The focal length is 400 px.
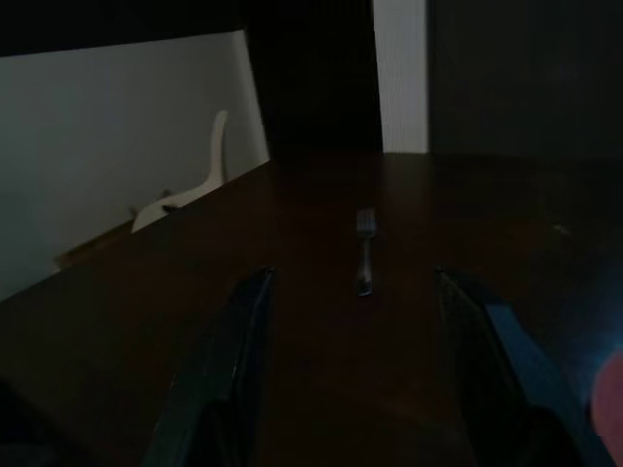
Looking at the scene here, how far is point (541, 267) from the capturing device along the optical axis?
36.6 cm

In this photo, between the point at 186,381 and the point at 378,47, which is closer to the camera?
the point at 186,381

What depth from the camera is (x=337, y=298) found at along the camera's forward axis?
365mm

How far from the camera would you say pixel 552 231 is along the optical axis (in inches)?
16.43

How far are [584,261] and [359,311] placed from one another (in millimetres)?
216

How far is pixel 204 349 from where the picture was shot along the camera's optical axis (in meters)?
0.07

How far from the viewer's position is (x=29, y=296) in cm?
46.3

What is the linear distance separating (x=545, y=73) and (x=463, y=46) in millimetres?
181

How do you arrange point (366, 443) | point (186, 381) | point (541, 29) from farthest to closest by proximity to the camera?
point (541, 29), point (366, 443), point (186, 381)

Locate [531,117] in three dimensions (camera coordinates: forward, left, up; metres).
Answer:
(0.881, -0.491, 0.247)

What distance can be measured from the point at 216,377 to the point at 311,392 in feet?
0.74

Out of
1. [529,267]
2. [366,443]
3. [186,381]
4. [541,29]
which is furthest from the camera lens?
[541,29]

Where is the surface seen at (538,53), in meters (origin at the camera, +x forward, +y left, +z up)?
(0.825, -0.474, 0.366)

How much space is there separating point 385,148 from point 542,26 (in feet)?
1.48

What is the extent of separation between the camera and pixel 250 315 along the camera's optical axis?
83mm

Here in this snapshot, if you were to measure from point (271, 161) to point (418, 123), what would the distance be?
0.43 m

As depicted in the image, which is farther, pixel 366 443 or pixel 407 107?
pixel 407 107

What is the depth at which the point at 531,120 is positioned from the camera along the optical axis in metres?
0.88

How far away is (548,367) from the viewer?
2.80 inches

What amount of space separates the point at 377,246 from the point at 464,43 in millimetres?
673

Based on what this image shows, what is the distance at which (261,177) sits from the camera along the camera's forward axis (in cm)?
76.2

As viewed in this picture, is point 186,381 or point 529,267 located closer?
point 186,381

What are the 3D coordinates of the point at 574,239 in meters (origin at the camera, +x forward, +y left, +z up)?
(0.398, -0.265, -0.012)
